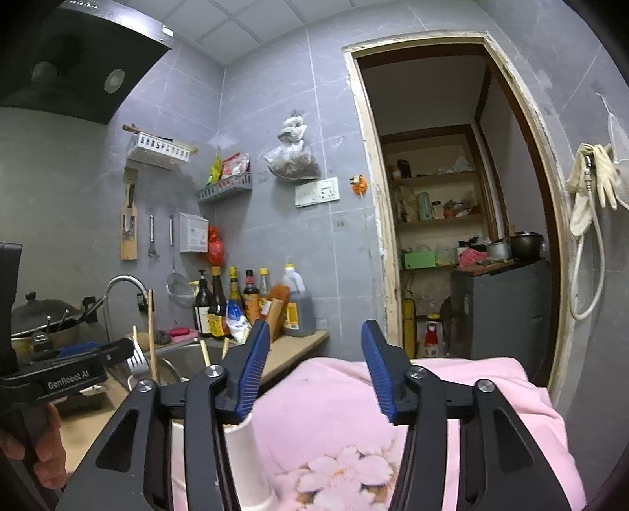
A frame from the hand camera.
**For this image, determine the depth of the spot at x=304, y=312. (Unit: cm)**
81.5 cm

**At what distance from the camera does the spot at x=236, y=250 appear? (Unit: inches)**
40.9 in

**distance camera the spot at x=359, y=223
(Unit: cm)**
81.2 cm

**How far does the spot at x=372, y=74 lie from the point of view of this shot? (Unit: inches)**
53.6 in

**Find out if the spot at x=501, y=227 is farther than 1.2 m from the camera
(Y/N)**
Y

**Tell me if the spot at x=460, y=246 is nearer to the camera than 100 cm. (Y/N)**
N

